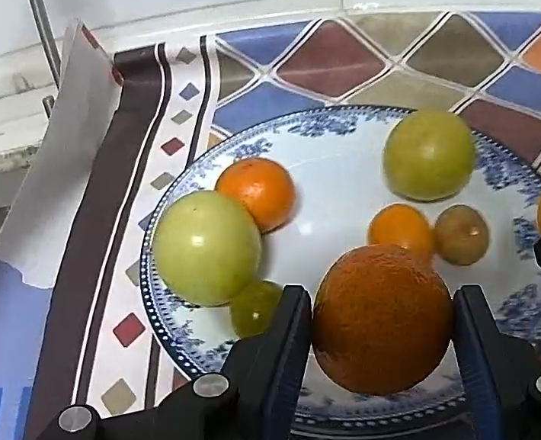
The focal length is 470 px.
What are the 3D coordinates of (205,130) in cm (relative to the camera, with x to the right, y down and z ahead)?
(-4.9, -6.3, 33.5)

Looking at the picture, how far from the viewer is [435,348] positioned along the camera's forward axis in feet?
0.36

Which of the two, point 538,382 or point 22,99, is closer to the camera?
point 538,382

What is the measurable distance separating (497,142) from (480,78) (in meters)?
0.12

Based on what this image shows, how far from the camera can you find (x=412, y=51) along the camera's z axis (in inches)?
14.30

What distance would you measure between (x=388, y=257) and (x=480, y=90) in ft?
0.91

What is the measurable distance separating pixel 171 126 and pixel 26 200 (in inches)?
5.04

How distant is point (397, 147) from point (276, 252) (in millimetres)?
82

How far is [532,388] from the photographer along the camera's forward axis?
7.2cm

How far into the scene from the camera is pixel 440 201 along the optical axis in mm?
245

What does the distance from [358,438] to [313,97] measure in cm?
26.4

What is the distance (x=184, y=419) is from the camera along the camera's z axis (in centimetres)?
7.6

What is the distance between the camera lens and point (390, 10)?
1.166ft

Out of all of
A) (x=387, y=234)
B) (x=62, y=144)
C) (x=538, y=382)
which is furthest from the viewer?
(x=62, y=144)

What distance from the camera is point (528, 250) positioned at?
203mm

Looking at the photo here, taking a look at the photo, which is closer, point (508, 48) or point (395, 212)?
point (395, 212)

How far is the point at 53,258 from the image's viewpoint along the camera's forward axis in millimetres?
271

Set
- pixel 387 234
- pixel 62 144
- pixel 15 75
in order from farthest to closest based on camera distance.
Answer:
1. pixel 15 75
2. pixel 62 144
3. pixel 387 234

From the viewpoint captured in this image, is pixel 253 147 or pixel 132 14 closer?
pixel 253 147

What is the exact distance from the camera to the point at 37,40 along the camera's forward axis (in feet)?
1.23

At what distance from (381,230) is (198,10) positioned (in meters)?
0.27

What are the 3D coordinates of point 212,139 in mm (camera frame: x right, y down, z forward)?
(-42, -56, 327)

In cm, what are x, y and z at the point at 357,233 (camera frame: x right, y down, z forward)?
(4.5, 0.7, 23.9)
